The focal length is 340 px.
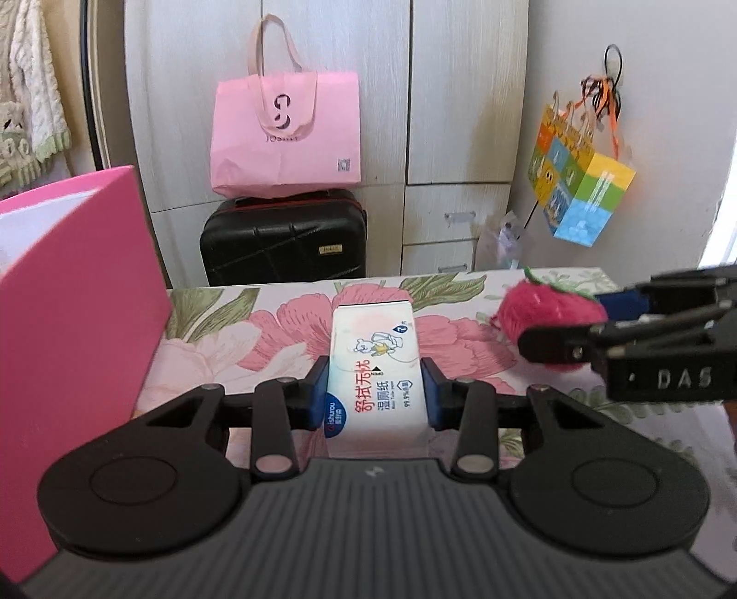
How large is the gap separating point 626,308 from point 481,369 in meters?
0.096

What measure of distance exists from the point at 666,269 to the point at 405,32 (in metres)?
0.755

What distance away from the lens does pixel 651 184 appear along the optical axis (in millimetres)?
450

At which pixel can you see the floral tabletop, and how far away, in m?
(276, 332), 0.212 m

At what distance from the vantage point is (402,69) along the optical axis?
71.4 centimetres

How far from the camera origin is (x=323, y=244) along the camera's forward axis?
2.232 feet

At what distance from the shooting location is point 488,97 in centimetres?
79.0

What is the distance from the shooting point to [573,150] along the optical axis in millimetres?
541

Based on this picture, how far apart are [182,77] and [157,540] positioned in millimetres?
873

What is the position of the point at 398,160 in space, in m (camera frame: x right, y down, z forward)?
(0.067, -0.321, 0.851)

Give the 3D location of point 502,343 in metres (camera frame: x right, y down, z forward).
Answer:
(0.084, 0.038, 0.210)

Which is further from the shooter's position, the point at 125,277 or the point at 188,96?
the point at 188,96

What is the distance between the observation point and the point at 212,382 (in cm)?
17.6

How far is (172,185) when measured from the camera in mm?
746

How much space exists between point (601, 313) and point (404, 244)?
0.861 m

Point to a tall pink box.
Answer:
[69,332]

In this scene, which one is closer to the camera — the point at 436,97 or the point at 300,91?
the point at 300,91

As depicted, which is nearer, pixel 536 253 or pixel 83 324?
pixel 83 324

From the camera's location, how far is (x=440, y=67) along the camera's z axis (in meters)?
0.724

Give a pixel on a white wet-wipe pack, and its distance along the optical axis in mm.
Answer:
(374,363), 143 mm

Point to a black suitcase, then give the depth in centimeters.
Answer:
(283,240), 66.0 centimeters

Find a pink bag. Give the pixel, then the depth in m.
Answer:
[286,138], 0.642 m
